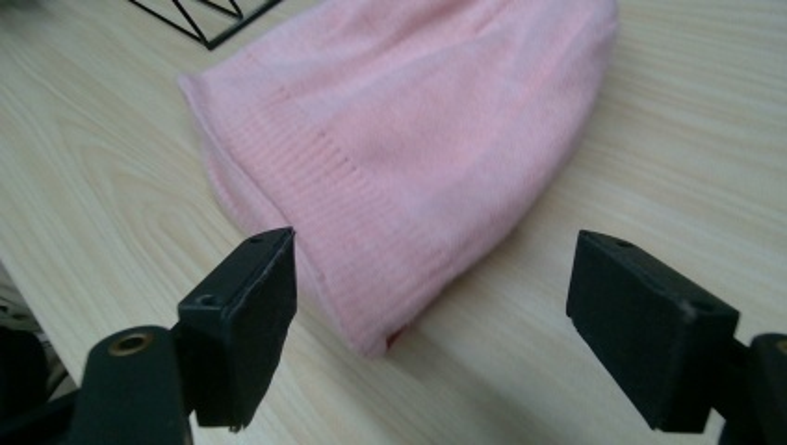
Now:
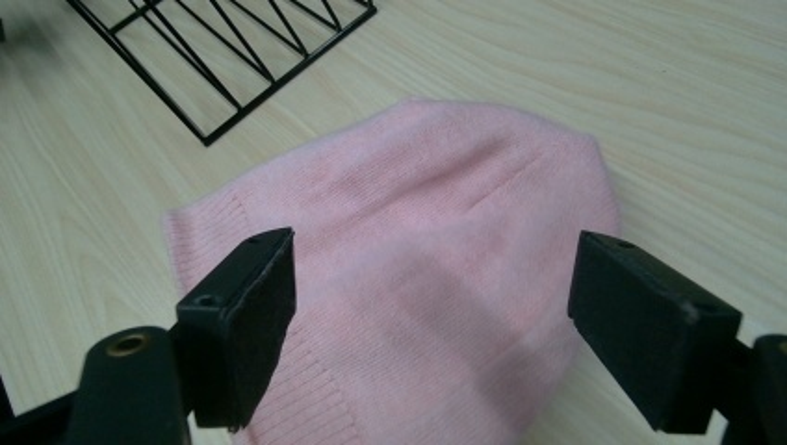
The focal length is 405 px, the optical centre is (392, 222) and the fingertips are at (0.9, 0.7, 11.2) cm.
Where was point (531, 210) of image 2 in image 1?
[532, 22]
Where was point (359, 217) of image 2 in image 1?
[373, 54]
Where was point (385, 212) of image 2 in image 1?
[397, 48]
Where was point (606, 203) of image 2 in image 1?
[603, 19]
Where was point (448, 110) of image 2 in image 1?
out of view
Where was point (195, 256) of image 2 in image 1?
[214, 100]
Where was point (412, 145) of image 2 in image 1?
out of view
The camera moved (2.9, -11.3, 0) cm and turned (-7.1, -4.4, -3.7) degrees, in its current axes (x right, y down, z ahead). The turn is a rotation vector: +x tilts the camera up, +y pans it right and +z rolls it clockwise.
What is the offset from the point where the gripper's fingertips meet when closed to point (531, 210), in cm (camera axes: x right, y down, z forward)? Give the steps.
Match in image 1: (532, 22)
Lens distortion: small
Corrected for the turn = (532, 22) rotated by (7.1, 4.4, 3.7) degrees = (596, -41)
Parallax in y = -41 - 210 = -251 px
Pixels from centre = -41 - 222 = -263 px
Depth = (focal length * move down - pixels from centre * move ahead) / parallax = (405 * (-11.3) - (-263) * 0) / (-251) = (-4576.5 - 0) / (-251) = -4576.5 / (-251) = 18.2 cm
Right of the camera = (x - centre x) * depth / focal length = (531 - 392) * 18.2 / 405 = 6.2 cm
Down from the camera = (y - centre y) * depth / focal length = (210 - 222) * 18.2 / 405 = -0.5 cm
From the fingertips = (right, down, depth) - fingertips = (6.2, -0.5, 18.2) - (0.9, 0.7, 11.2) = (5.3, -1.2, 7.0) cm
Between the fingers? no
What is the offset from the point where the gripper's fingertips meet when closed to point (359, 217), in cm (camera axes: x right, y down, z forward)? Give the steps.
Match in image 1: (373, 54)
Lens distortion: small
Corrected for the turn = (373, 54) rotated by (7.1, 4.4, 3.7) degrees = (417, -8)
Parallax in y = -8 - 217 = -225 px
Pixels from centre = -8 - 222 = -230 px
Depth = (focal length * move down - pixels from centre * move ahead) / parallax = (405 * (-11.3) - (-230) * 0) / (-225) = (-4576.5 - 0) / (-225) = -4576.5 / (-225) = 20.3 cm
Right of the camera = (x - centre x) * depth / focal length = (359 - 392) * 20.3 / 405 = -1.7 cm
Down from the camera = (y - centre y) * depth / focal length = (217 - 222) * 20.3 / 405 = -0.3 cm
From the fingertips = (right, down, depth) - fingertips = (-1.7, -0.3, 20.3) - (0.9, 0.7, 11.2) = (-2.6, -1.0, 9.1) cm
Between the fingers? no
